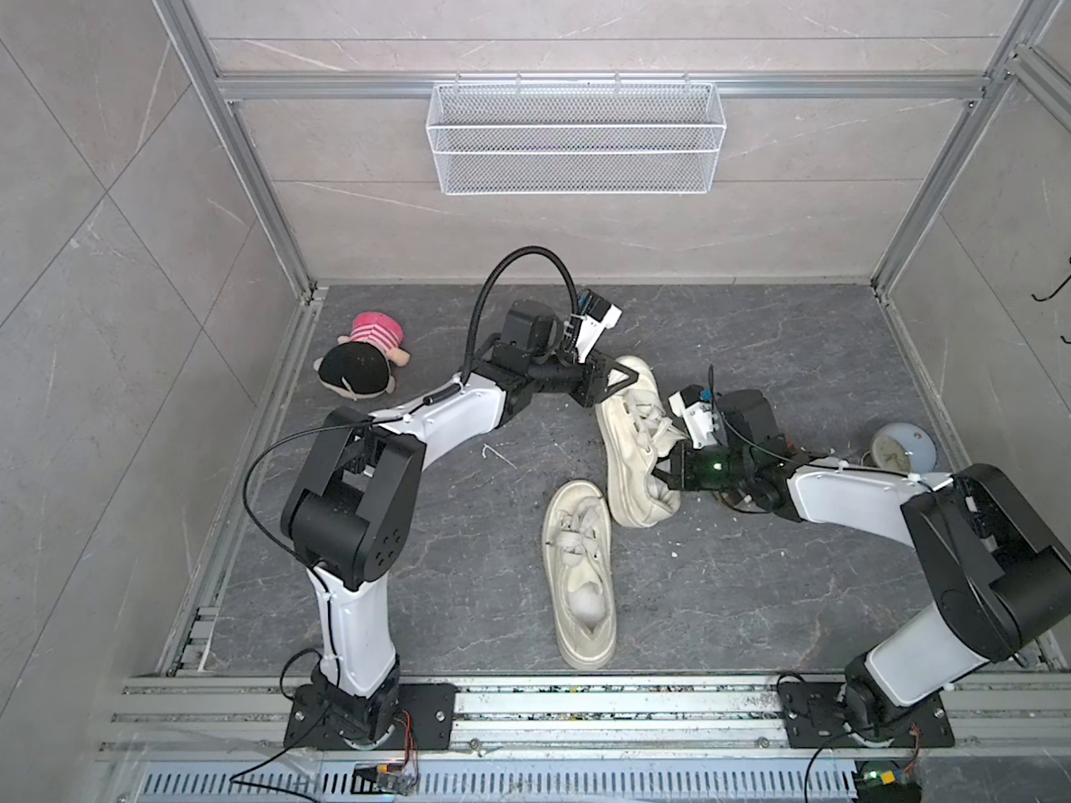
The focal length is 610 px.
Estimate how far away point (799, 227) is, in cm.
117.1
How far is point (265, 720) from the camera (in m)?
0.76
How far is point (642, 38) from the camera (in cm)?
89.4
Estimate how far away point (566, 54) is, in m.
0.91
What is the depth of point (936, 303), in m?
1.13
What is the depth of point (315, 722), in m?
0.74
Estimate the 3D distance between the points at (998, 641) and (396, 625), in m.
0.69
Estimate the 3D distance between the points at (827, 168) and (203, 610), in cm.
120.9
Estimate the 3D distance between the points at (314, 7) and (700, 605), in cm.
100.1
